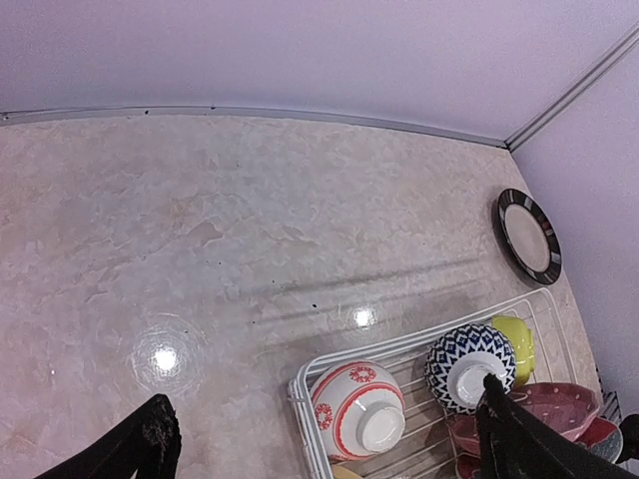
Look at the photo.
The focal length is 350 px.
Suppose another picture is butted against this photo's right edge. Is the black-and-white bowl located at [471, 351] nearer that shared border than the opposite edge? yes
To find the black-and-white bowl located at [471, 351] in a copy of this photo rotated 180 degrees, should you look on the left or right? left
